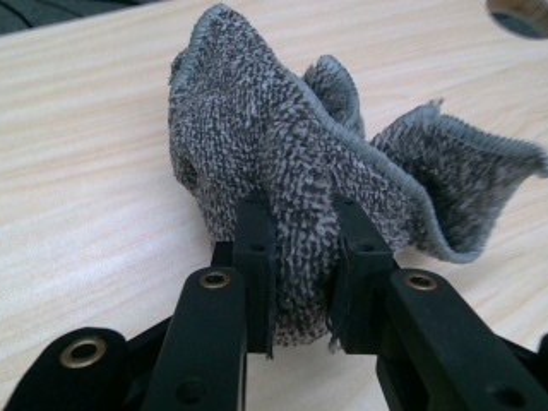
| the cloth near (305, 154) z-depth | 9.1 centimeters |
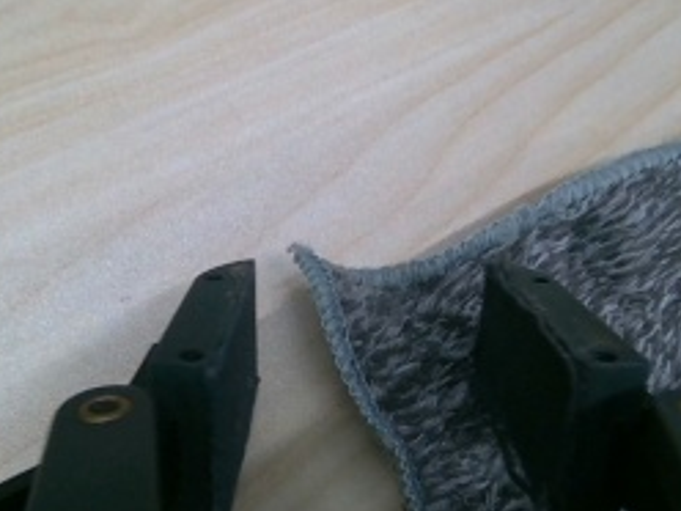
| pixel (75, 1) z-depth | 13.6 centimeters |
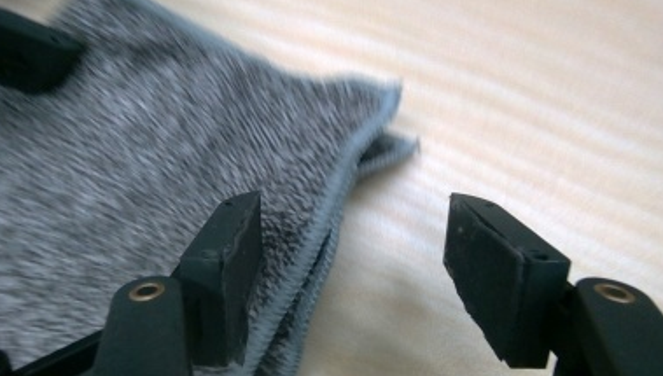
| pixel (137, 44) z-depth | 13.7 centimeters |
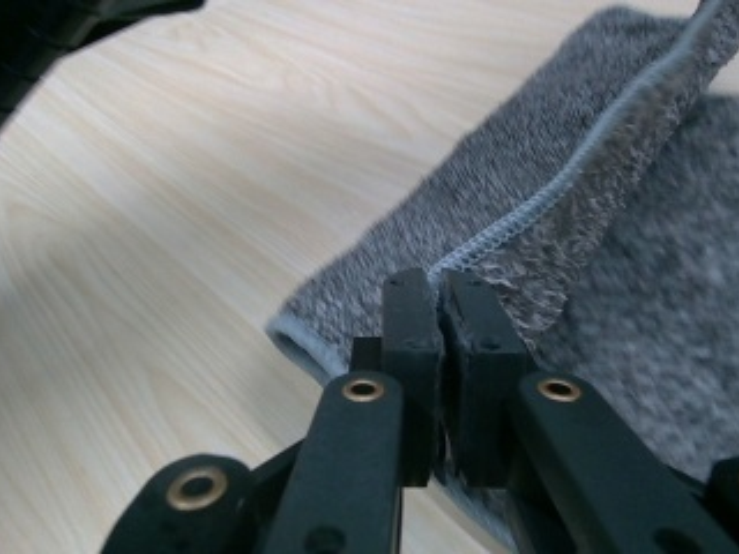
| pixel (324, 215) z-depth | 24.2 centimeters |
